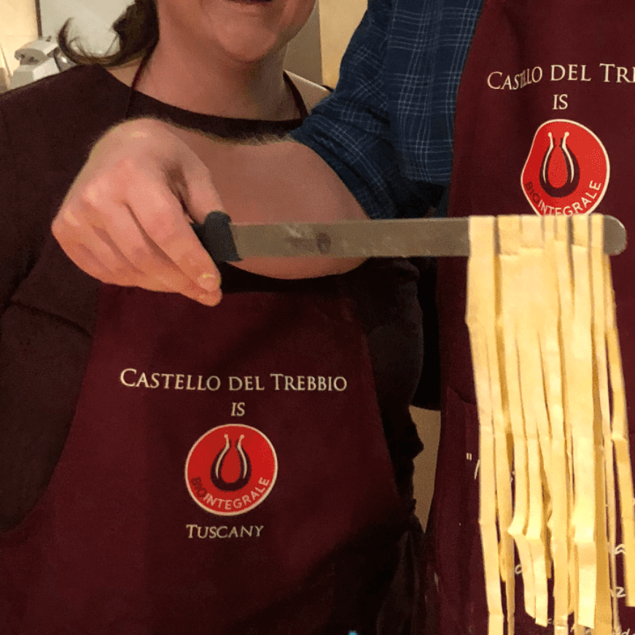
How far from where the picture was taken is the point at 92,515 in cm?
128

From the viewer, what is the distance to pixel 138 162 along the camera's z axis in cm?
96

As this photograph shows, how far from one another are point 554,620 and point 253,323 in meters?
0.52

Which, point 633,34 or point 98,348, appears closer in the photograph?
point 633,34

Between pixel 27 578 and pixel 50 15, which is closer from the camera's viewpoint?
pixel 27 578

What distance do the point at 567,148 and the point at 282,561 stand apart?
0.56 m

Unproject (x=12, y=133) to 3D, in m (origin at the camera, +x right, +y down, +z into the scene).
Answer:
(-0.35, -0.22, 1.37)

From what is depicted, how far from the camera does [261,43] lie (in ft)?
4.87

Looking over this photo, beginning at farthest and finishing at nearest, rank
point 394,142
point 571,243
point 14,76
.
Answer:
point 14,76
point 394,142
point 571,243

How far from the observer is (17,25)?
488 centimetres

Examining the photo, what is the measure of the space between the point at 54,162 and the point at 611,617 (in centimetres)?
84

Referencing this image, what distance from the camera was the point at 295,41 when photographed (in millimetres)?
5323

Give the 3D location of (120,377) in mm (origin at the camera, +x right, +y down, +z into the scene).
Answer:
(-207, 61, 1276)

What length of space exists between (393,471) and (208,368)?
0.90 ft

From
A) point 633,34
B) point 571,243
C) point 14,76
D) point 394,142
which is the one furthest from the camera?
point 14,76

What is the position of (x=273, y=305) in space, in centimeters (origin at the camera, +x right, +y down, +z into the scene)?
(-5, -1, 128)

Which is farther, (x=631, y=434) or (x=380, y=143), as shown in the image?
(x=380, y=143)

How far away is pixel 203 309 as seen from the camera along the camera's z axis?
126 cm

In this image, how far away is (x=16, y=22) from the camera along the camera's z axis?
16.0 feet

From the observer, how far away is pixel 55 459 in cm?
133

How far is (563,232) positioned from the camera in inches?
30.0

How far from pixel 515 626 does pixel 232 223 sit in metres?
0.54

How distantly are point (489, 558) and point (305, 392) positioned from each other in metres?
0.49
